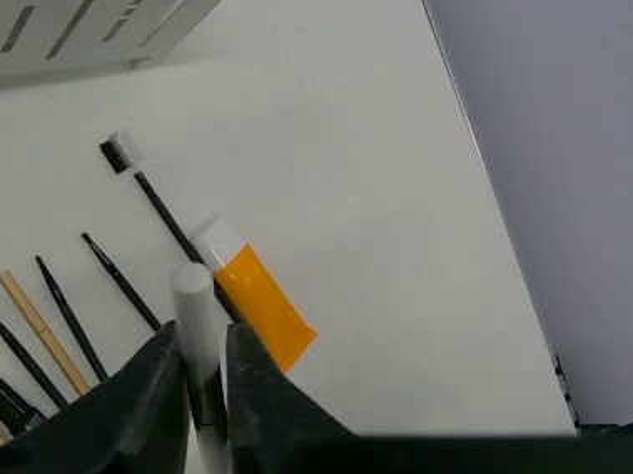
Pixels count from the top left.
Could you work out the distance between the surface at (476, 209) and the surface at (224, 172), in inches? 11.3
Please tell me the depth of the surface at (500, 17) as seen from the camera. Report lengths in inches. 26.9
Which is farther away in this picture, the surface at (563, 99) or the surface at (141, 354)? surface at (563, 99)
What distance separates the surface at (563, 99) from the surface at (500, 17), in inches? 4.1
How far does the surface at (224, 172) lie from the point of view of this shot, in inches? 18.5
